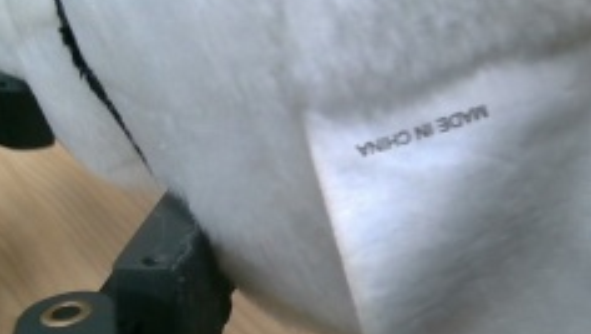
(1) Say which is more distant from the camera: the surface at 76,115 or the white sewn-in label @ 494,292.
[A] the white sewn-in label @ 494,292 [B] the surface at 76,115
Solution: B
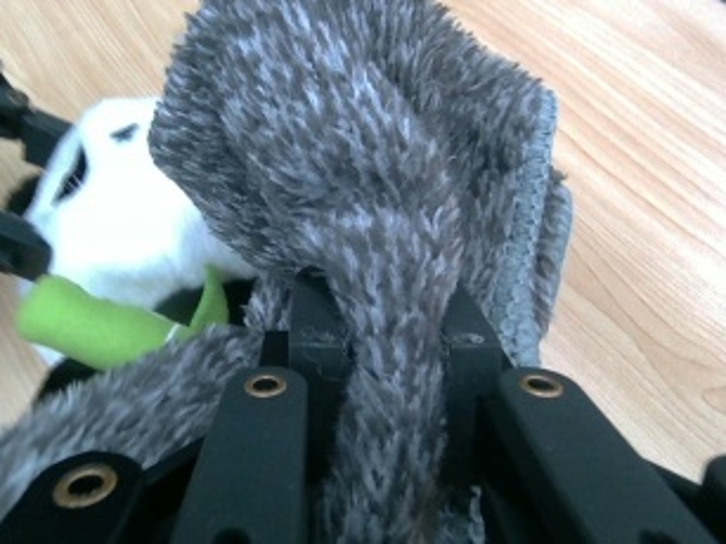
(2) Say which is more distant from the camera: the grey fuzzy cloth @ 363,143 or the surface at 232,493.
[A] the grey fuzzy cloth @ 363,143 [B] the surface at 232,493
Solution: A
